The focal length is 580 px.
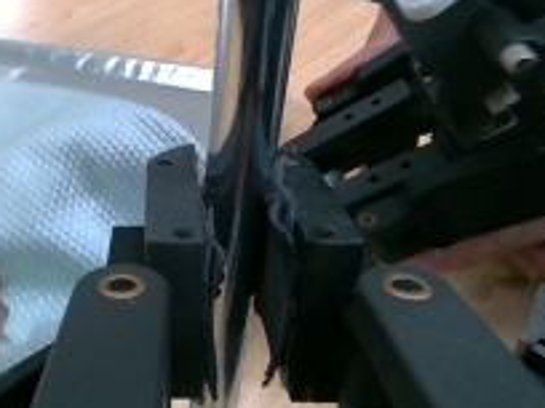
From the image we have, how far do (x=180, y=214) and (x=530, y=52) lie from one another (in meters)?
0.09

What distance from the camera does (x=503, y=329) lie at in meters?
0.24

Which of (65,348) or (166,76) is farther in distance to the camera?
(166,76)

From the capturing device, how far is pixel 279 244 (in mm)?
89

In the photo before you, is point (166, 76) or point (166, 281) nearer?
point (166, 281)

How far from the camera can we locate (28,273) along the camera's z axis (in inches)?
7.70

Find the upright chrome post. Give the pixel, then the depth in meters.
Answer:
(241, 70), 0.082 meters

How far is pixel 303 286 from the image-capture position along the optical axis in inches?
3.20

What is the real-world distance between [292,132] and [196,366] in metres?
0.25

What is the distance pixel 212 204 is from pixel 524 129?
104mm

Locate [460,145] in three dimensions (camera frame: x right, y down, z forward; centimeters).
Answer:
(5.0, -1.6, 17.0)

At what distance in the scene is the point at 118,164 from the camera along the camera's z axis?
198mm

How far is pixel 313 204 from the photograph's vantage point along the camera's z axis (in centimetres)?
8.9

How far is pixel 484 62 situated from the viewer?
0.15 m

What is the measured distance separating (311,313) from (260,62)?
0.04 metres

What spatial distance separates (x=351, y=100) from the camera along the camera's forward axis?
20.7 centimetres

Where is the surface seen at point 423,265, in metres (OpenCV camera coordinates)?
(0.046, 0.019, 0.195)

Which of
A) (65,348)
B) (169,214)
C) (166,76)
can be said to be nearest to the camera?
(65,348)
